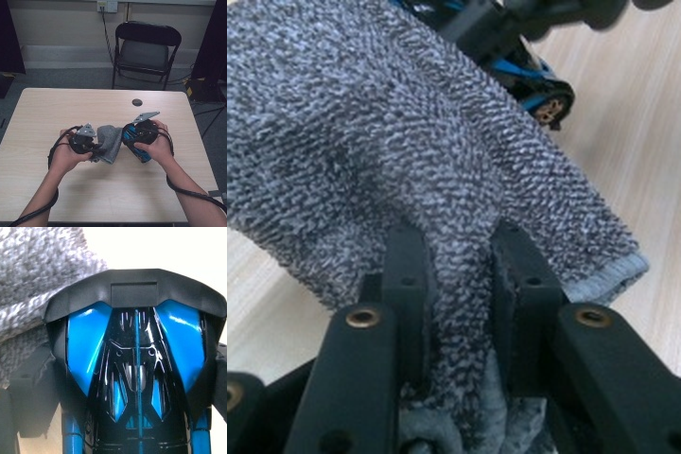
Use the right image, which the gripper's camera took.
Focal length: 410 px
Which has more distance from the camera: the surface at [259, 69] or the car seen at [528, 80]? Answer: the car seen at [528, 80]
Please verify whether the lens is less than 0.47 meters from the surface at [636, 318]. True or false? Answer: true
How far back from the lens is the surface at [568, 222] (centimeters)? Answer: 10.8 centimeters
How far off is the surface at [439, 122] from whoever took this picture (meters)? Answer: 0.099 meters
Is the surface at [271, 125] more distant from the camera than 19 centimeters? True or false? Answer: false
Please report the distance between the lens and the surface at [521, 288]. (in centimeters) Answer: 7.6 centimeters
